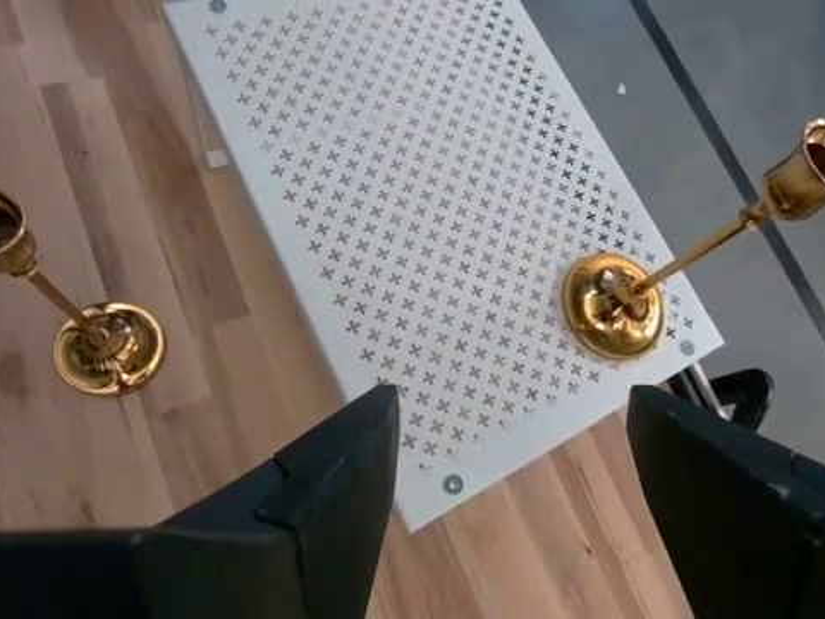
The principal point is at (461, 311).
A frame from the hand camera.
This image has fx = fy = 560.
Operator: What translation vector, in centimetres, points from the camera to the gold candlestick? Axes: x right, y down, z forward.
Robot: (8.3, -0.1, 32.1)
